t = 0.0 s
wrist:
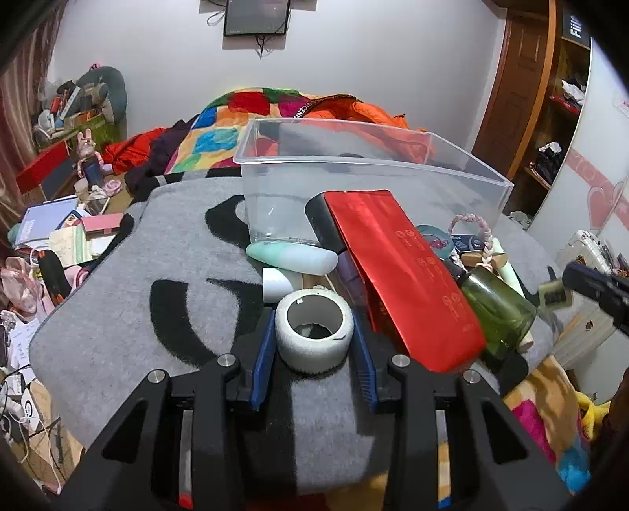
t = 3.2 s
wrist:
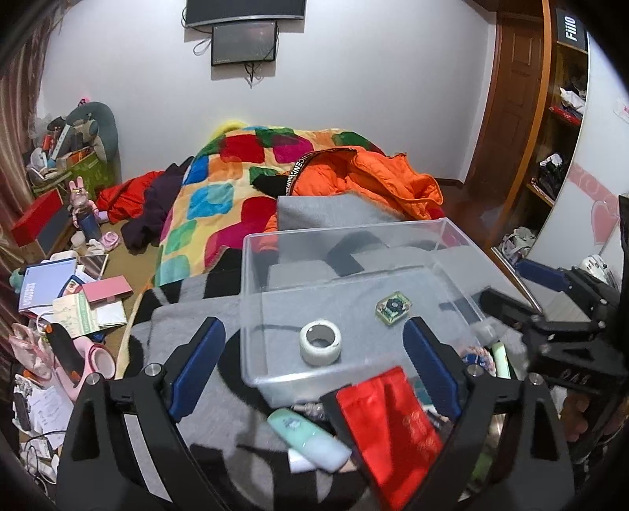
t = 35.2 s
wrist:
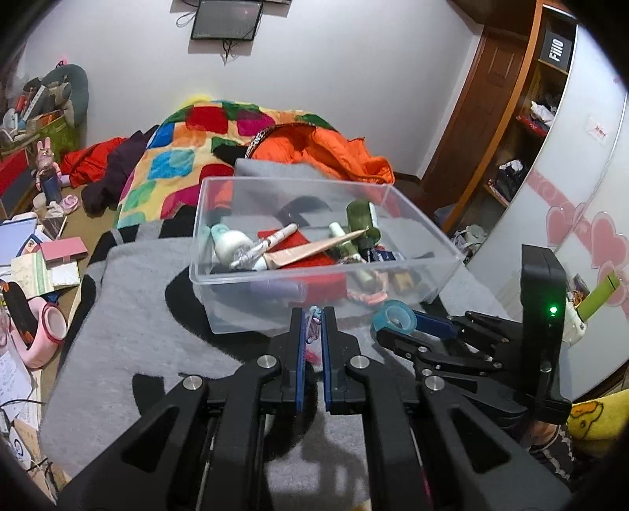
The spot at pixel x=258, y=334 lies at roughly 19.6 cm from the camera.
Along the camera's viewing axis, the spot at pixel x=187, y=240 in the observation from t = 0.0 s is 18.4 cm out.
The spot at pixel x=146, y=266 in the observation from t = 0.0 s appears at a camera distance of 15.7 cm.
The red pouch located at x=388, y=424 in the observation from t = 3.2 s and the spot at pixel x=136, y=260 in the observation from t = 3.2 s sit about 83.7 cm from each other.
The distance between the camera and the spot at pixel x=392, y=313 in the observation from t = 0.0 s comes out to 9.3 cm.
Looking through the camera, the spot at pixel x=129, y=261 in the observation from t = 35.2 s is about 21.4 cm away.
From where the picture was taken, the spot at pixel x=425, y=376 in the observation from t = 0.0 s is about 6.6 cm away.
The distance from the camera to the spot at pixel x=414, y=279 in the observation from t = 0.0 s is 10.3 cm.
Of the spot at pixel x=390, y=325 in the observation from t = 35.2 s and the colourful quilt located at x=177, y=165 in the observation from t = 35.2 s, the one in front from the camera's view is the spot at pixel x=390, y=325 in the observation from t = 35.2 s.
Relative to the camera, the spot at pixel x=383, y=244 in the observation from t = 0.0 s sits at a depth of 12.0 cm.
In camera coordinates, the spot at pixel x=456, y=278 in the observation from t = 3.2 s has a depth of 27.5 cm.
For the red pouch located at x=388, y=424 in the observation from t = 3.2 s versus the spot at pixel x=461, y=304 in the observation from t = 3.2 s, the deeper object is the spot at pixel x=461, y=304 in the observation from t = 3.2 s.
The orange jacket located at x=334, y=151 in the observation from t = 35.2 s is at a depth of 51.6 cm.
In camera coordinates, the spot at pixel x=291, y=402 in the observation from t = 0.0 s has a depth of 9.5 cm.
